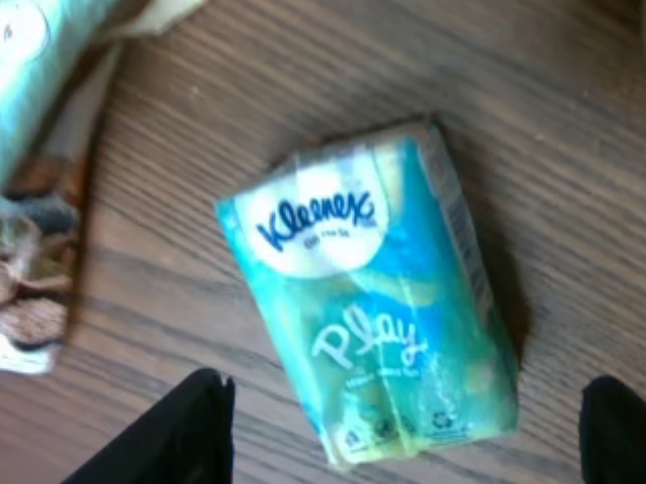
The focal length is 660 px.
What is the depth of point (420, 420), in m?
0.155
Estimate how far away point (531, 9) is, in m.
0.152
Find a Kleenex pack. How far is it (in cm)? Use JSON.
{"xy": [351, 231], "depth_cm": 14.6}
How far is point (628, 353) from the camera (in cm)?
16.8
